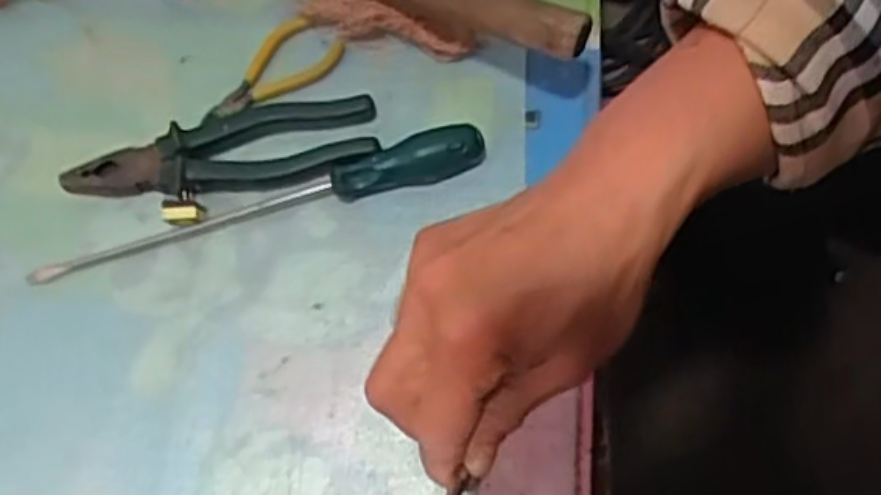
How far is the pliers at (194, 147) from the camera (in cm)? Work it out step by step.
Edge pixels: (62, 188), (372, 137)
Actual size parallel to the image plane ≈ 19.6 cm
Size in pixels = √((372 − 62)² + (188 − 137)²) = 314 px
Focal length ≈ 910 px
Depth = focal length × actual size / size in pixels = 910 × 19.6 / 314 = 56.8 cm
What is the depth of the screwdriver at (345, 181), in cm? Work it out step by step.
Edge pixels: (34, 285), (482, 137)
Actual size parallel to the image plane ≈ 28.5 cm
Size in pixels = √((482 − 34)² + (285 − 137)²) = 472 px
Depth = focal length × actual size / size in pixels = 910 × 28.5 / 472 = 54.9 cm
